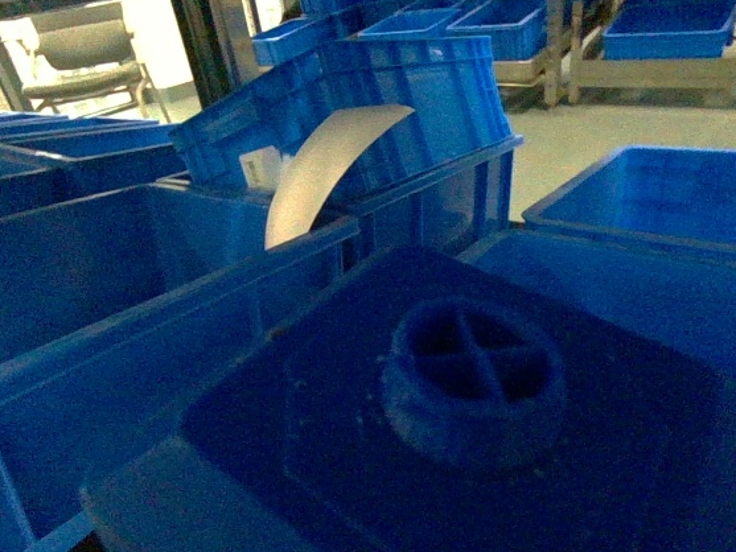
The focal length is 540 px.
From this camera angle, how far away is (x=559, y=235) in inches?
17.94

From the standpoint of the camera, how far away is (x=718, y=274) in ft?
1.283

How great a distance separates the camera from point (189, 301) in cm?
36.6

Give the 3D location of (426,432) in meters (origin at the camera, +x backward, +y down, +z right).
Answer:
(-0.077, 0.023, 0.008)

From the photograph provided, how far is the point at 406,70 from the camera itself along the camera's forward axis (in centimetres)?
66.2

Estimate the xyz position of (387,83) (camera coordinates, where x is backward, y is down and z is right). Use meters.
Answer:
(-0.632, -0.227, 0.023)

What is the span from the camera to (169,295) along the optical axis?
1.184 feet

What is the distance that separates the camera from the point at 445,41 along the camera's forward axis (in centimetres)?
74.1

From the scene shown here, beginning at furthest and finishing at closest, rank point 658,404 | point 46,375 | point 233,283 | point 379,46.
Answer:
point 379,46, point 233,283, point 46,375, point 658,404

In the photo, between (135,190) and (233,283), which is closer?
(233,283)

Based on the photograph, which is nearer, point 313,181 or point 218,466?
point 218,466

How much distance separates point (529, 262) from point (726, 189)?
0.445 metres

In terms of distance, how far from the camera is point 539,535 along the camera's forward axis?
6.9 cm

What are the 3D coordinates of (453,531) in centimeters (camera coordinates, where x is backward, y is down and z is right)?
(-7.0, 3.4, 1.1)

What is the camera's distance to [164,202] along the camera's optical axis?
0.673m

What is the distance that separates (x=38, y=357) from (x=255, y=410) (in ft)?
0.868

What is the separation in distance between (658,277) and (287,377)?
0.403 meters

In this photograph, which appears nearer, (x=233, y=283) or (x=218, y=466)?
(x=218, y=466)

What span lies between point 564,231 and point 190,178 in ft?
1.700

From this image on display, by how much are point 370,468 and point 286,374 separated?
23 millimetres

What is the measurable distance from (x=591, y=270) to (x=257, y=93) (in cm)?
40.9

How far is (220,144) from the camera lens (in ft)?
2.228

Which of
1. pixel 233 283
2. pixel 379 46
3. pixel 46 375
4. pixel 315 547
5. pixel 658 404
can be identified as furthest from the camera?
pixel 379 46
